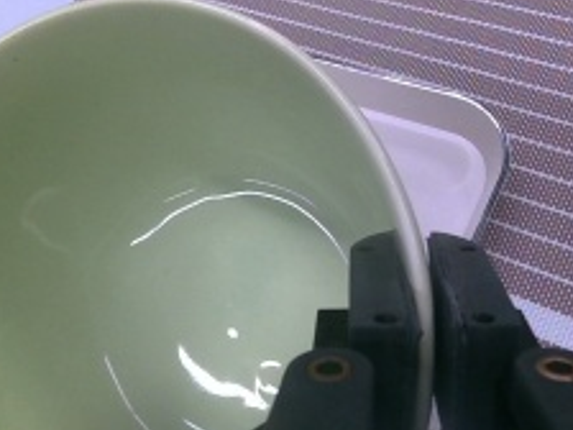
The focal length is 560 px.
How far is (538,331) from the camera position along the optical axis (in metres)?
0.18

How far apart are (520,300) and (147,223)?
0.429 ft

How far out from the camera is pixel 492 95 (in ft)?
0.76

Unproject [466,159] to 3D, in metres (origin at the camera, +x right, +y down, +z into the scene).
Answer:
(0.074, -0.023, 0.221)

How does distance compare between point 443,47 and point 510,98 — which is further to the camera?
point 443,47

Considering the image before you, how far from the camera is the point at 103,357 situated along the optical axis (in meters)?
0.15

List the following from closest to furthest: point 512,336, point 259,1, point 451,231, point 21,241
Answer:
point 512,336 → point 21,241 → point 451,231 → point 259,1

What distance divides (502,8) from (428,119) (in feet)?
0.23

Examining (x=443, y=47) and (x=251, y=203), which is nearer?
(x=251, y=203)

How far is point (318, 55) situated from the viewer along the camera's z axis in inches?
10.90

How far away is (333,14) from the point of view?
0.28 m

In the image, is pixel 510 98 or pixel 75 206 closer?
pixel 75 206

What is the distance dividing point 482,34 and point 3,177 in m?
0.20

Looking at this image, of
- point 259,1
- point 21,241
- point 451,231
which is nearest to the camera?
point 21,241

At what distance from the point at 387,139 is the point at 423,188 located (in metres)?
0.03

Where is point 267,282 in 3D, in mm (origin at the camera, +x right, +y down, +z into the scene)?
(-4, 18, 148)

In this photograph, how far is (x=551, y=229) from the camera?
0.20 metres

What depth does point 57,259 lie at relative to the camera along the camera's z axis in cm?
14.4

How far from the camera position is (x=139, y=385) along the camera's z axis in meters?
0.15

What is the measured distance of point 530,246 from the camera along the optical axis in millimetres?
199

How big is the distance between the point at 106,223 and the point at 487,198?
0.13 m

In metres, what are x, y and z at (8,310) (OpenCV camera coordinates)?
(-0.063, 0.022, 0.137)
